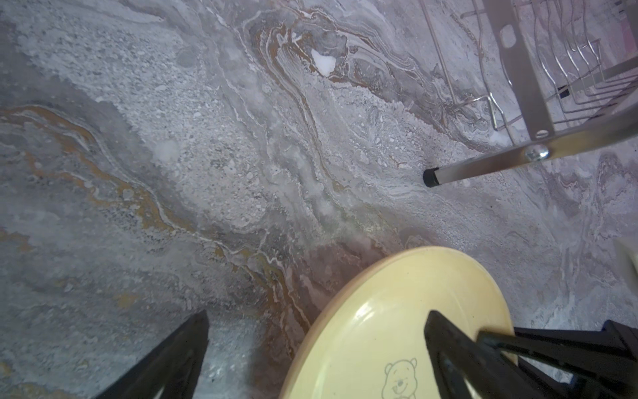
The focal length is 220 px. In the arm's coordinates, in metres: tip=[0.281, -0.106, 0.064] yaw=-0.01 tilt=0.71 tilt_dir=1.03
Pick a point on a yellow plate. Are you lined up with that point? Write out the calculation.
Yellow plate: pixel (362, 356)
Where the gripper would land if lowered vertically: (280, 291)
Offset right in the image: about 0.049 m
Offset up in the image: about -0.039 m
Image right, in the arm's axes = (cos(yaw), sin(yaw)) = (cos(-0.01), sin(-0.01)) = (1.000, -0.010)
Image up, in the arm's axes = (-sin(yaw), cos(yaw)) = (0.010, 1.000)
Move = offset right * image right + offset up * image up = 0.049 * (1.000, -0.010) + (-0.039) * (0.010, 1.000) = (0.049, -0.039) m
New position = tip + move = (0.281, -0.106) + (0.049, -0.039) = (0.330, -0.145) m
Length of the move = sqrt(0.049^2 + (-0.039)^2) = 0.063 m
Lined up (within 0.02 m)? 0.063 >= 0.02, so no
